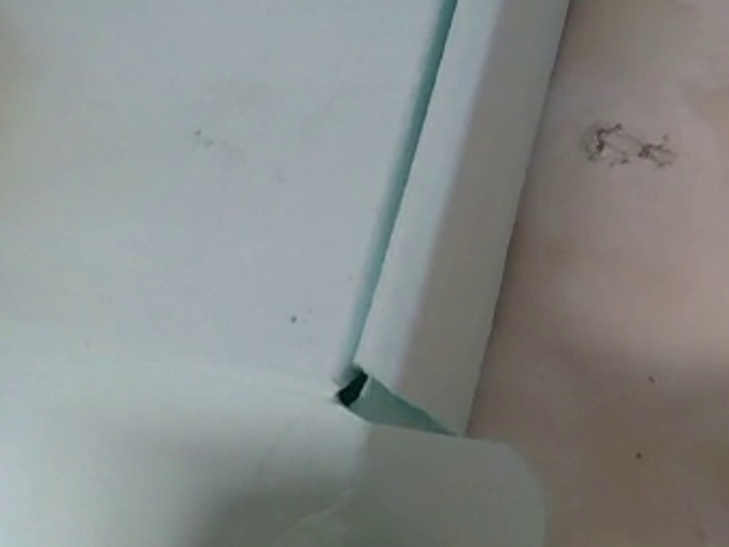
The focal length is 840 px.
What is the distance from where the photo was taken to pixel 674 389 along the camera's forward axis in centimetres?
12.5

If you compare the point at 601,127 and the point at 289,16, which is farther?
the point at 601,127

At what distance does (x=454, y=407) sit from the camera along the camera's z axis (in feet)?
0.39

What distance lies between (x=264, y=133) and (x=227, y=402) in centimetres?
3.6

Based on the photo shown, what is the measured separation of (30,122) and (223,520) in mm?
71

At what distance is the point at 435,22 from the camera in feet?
0.35

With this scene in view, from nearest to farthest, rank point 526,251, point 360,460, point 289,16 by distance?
1. point 360,460
2. point 289,16
3. point 526,251

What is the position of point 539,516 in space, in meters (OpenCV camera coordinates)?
(0.025, 0.035, 0.123)

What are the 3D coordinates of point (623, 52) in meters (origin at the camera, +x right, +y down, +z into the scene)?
(0.042, -0.036, 0.144)

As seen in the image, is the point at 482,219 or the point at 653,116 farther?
the point at 653,116

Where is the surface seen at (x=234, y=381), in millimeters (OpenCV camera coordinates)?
(-16, 13, 101)

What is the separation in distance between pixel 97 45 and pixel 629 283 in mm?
89

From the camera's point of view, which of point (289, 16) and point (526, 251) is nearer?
point (289, 16)

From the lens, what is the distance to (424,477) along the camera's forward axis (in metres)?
0.10

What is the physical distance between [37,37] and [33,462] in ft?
0.23

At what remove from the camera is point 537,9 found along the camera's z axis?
125 millimetres

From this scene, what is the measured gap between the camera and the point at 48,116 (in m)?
0.13

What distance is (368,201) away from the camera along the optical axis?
103 mm

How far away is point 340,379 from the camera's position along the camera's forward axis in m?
0.10

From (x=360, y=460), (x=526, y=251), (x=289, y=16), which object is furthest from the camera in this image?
(x=526, y=251)

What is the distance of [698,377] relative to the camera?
0.407 ft

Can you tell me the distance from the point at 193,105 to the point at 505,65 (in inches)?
1.68
